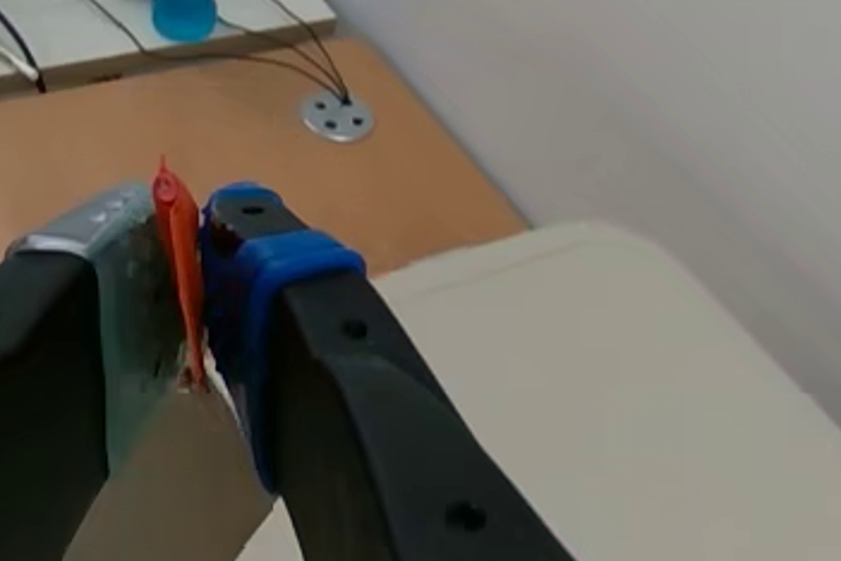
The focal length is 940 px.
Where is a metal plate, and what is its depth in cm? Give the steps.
Location: (329, 118)
Edge pixels: (303, 109), (373, 127)
Size in pixels = √((373 − 303)² + (127 − 109)²) = 72 px
Actual size ≈ 7.2 cm
Depth = focal length × actual size ÷ size in pixels = 940 × 7.2 ÷ 72 = 94.0 cm
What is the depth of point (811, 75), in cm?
59.2
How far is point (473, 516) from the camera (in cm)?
6.6
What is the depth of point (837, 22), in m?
0.570
